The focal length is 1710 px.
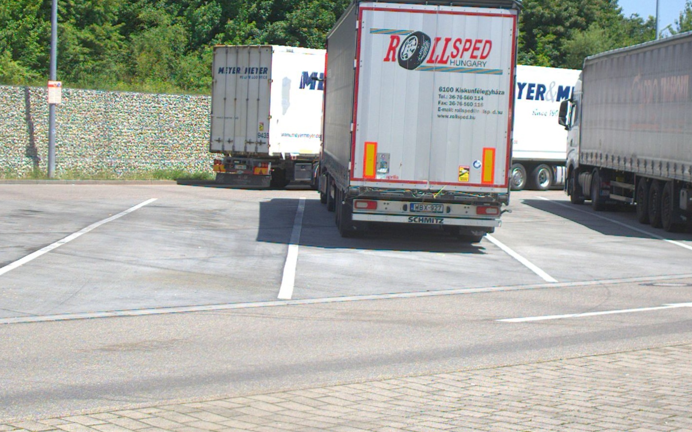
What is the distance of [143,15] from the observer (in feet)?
182

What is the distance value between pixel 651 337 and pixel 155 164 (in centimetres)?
3704

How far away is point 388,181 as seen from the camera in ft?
87.5

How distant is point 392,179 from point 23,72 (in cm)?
2580

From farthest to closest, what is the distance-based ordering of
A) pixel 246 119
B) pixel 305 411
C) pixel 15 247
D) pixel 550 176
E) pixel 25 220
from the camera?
pixel 550 176 → pixel 246 119 → pixel 25 220 → pixel 15 247 → pixel 305 411

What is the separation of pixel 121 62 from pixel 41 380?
42.9 m

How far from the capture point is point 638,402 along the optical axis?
10066 mm

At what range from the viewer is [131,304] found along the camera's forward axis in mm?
17842

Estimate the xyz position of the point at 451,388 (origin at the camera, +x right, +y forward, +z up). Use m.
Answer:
(0.64, 10.33, -1.04)

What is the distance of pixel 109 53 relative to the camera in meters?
53.3

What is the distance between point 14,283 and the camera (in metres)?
19.4

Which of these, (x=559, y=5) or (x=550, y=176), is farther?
(x=559, y=5)

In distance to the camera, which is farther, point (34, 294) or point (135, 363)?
point (34, 294)

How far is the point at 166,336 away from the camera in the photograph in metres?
14.7

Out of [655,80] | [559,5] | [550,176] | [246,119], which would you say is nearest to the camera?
[655,80]

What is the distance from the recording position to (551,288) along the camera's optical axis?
70.6 feet

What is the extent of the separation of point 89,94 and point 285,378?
38749mm

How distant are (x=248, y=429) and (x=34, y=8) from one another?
43584mm

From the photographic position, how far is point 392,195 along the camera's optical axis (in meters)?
26.7

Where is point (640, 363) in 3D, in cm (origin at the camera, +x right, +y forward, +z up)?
(205, 1188, -102)

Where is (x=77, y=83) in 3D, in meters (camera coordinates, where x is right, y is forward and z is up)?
(-7.54, 47.88, 3.72)

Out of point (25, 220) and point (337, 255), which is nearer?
point (337, 255)

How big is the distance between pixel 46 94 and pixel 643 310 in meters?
32.9
